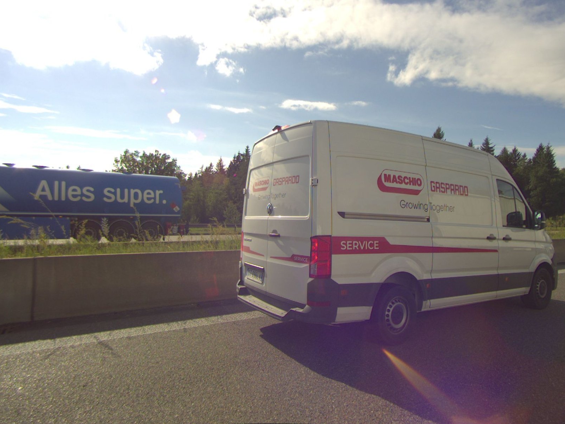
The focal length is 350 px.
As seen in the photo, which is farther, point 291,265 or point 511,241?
point 511,241

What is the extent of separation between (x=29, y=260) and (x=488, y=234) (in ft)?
22.2

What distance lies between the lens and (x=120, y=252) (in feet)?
20.5

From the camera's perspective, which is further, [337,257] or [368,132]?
[368,132]

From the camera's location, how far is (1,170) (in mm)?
13495

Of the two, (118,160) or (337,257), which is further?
(118,160)

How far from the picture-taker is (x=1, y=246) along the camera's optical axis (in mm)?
5082

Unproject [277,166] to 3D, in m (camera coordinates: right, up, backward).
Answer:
(-0.05, 0.43, -3.41)

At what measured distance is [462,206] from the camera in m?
5.02

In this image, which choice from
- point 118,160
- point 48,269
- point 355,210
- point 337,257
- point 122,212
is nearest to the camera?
point 337,257

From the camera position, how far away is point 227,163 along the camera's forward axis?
132 inches

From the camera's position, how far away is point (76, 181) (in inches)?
580

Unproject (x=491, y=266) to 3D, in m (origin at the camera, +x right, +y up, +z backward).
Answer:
(3.09, -0.78, -5.25)

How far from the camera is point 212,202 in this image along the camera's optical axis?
3529 mm

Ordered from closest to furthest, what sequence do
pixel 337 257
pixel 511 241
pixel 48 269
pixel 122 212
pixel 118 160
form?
pixel 337 257 < pixel 48 269 < pixel 511 241 < pixel 122 212 < pixel 118 160

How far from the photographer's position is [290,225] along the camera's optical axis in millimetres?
3439

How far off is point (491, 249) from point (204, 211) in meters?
4.27

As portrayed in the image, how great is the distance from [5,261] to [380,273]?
5071 millimetres

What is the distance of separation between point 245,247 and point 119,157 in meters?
66.0

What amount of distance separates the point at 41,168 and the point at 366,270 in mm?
15480

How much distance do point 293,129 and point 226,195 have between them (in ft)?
3.17

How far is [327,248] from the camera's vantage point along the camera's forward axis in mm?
3606

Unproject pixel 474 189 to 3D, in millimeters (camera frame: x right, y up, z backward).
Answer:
(2854, 325, -5262)
